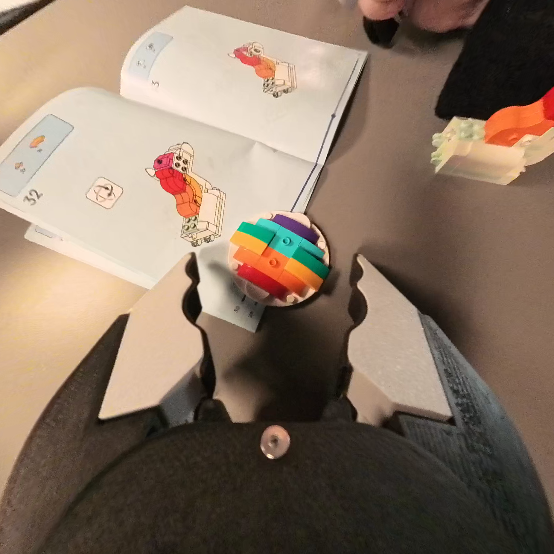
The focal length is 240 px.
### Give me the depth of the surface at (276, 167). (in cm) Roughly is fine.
Roughly 17 centimeters.

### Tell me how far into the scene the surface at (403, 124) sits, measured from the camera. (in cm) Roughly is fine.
Roughly 19 centimeters.

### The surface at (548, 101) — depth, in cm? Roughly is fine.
Roughly 13 centimeters.

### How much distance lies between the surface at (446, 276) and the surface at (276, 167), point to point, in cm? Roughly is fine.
Roughly 13 centimeters.

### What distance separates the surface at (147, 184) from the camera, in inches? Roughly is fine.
Roughly 7 inches.

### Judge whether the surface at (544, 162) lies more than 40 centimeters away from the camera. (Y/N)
N.

